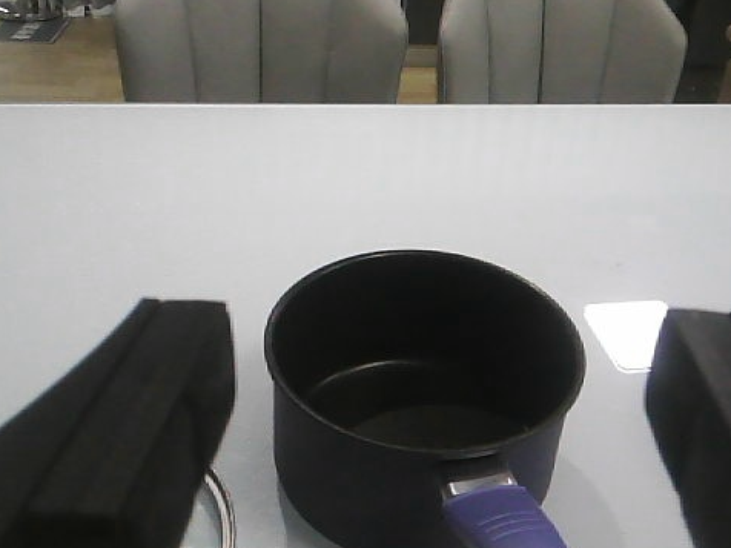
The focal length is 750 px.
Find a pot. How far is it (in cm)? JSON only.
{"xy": [429, 372], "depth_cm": 49.9}
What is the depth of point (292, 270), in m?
0.597
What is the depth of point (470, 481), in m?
0.337
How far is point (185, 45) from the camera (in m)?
1.253
